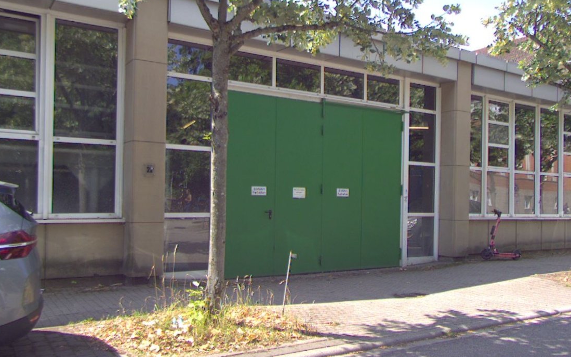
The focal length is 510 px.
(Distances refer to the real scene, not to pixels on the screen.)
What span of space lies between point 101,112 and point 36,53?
1342mm

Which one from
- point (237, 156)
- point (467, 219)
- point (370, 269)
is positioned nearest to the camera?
point (237, 156)

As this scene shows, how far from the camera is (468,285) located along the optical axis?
894 cm

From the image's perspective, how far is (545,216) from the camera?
49.0 ft

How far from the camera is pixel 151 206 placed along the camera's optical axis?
8.17 m

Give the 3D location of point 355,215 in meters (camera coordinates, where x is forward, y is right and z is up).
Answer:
(11.25, 1.51, -0.79)

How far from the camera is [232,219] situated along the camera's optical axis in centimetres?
948

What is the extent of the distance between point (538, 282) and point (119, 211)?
734 centimetres

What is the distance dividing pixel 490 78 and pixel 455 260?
450 centimetres

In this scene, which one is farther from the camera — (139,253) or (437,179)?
(437,179)

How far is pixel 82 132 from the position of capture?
8274mm

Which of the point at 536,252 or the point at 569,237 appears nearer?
the point at 536,252

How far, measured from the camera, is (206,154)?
17.8 ft

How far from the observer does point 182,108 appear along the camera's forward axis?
2675cm

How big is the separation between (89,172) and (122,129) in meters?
1.01

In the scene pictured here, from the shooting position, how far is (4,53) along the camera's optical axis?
7.64 meters

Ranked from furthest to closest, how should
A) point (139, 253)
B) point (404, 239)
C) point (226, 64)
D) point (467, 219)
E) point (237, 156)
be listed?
point (467, 219), point (404, 239), point (237, 156), point (139, 253), point (226, 64)

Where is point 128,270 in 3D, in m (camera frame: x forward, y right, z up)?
(7.87, -2.47, -1.39)

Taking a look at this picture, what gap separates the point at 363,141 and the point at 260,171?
2783 mm

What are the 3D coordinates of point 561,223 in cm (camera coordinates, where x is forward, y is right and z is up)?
(1543, 811, -127)

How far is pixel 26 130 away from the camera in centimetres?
757

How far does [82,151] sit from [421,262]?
7562mm

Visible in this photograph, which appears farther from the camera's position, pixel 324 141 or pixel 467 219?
pixel 467 219
